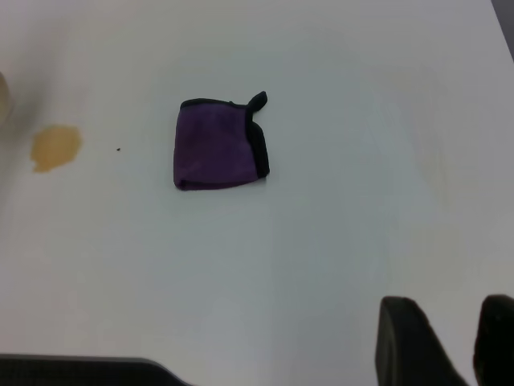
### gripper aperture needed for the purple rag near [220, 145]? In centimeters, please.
10.6 cm

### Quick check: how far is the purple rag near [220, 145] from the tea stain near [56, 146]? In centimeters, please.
19.9 cm

